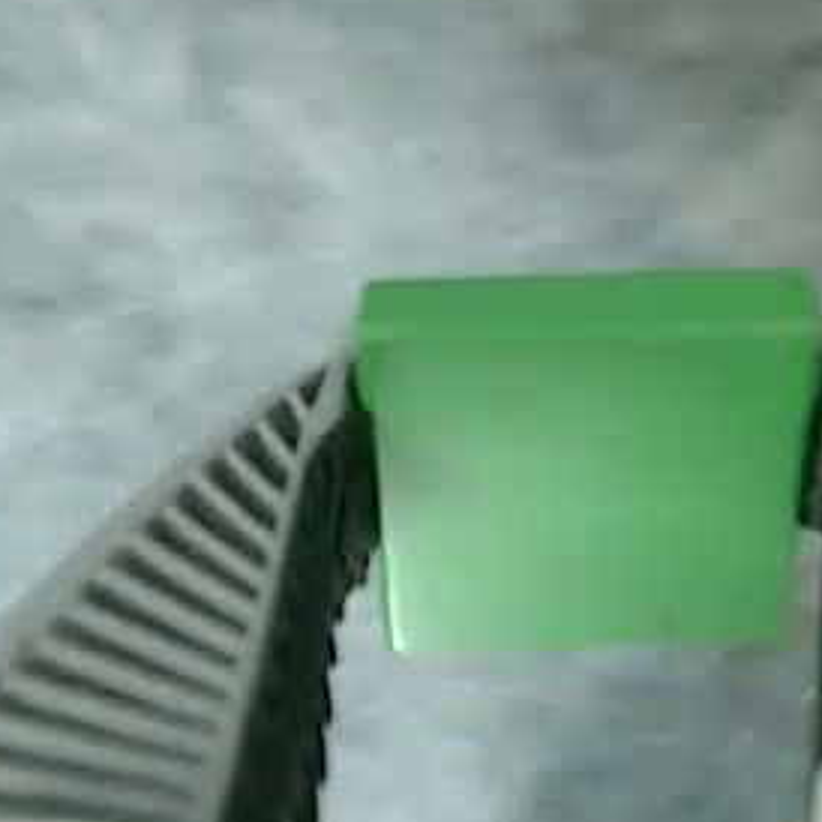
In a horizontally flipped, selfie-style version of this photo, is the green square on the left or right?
left
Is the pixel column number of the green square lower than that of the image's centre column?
no
